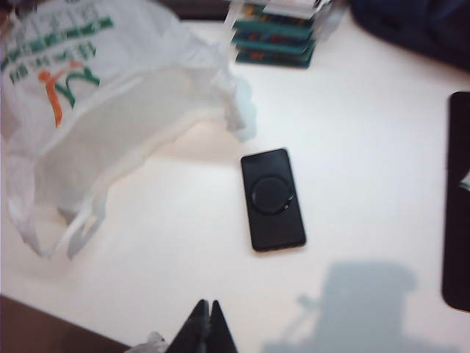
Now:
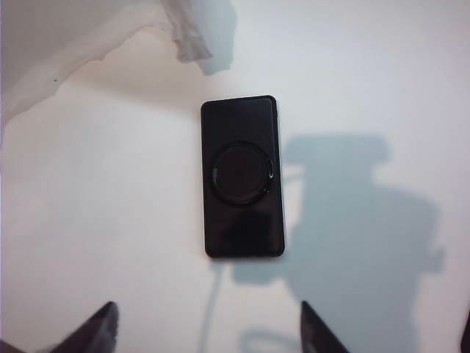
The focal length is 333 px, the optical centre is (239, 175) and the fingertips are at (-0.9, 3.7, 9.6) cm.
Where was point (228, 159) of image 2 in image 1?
[261, 186]
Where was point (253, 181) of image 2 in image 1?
[279, 197]
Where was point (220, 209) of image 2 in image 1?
[260, 217]
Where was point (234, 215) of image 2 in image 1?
[269, 220]
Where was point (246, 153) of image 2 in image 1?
[272, 182]
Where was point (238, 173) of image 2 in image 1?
[269, 194]
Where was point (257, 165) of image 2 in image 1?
[281, 187]
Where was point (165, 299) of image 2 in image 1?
[225, 286]
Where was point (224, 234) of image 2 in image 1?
[264, 233]
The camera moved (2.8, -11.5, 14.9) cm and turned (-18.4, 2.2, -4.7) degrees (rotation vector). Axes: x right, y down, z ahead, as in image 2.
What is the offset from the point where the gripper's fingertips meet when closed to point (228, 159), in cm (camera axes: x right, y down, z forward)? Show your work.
In image 1: (261, 186)
Lens distortion: small
Corrected for the turn = (261, 186) rotated by (18.4, -2.2, 4.7) degrees = (252, 78)
Shift in y = 78 − 159 = -81 px
Pixels from centre = 78 − 175 = -97 px
Depth = (focal length × move down − pixels from centre × move ahead) ÷ shift = (333 × (-11.5) − (-97) × 14.9) ÷ (-81) = (-3829.5 − (-1445.3)) ÷ (-81) = -2384.2 ÷ (-81) = 29.4 cm
Right of the camera = (x − centre x) × depth ÷ focal length = (228 − 239) × 29.4 ÷ 333 = -1.0 cm
Down from the camera = (y − centre y) × depth ÷ focal length = (159 − 175) × 29.4 ÷ 333 = -1.4 cm
From the fingertips = (right, down, depth) − fingertips = (-1.0, -1.4, 29.4) − (-0.9, 3.7, 9.6) = (-0.1, -5.1, 19.8) cm
Between the fingers? no
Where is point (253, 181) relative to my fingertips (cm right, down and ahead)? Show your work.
In image 1: (279, 197)
Lens distortion: small
Corrected for the turn = (279, 197) rotated by (18.4, -2.2, 4.7) degrees = (269, 91)
Shift in y = 91 − 181 = -90 px
Pixels from centre = 91 − 175 = -84 px
Depth = (focal length × move down − pixels from centre × move ahead) ÷ shift = (333 × (-11.5) − (-84) × 14.9) ÷ (-90) = (-3829.5 − (-1251.6)) ÷ (-90) = -2577.9 ÷ (-90) = 28.6 cm
Right of the camera = (x − centre x) × depth ÷ focal length = (253 − 239) × 28.6 ÷ 333 = 1.2 cm
Down from the camera = (y − centre y) × depth ÷ focal length = (181 − 175) × 28.6 ÷ 333 = 0.5 cm
From the fingertips = (right, down, depth) − fingertips = (1.2, 0.5, 28.6) − (-0.9, 3.7, 9.6) = (2.1, -3.2, 19.0) cm
Between the fingers? no
